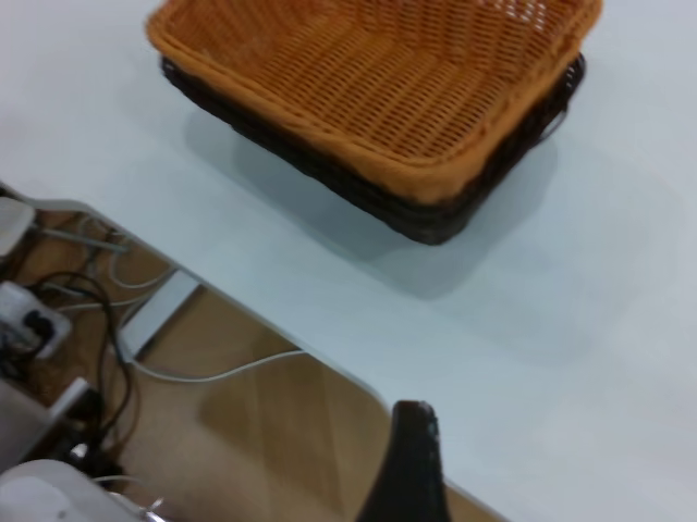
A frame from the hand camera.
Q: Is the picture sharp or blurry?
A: Somewhat blurry all over.
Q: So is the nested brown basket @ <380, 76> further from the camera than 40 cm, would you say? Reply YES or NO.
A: YES
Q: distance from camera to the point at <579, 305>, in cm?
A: 51.3 cm
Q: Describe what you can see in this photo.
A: An empty orange-brown woven basket sits on top of a dark brown one on a white table. Below the table edge, cables and white devices lie on or near a brown wood-look floor. A dark, blurry shape, probably part of the gripper, sticks up from the bottom of the view.
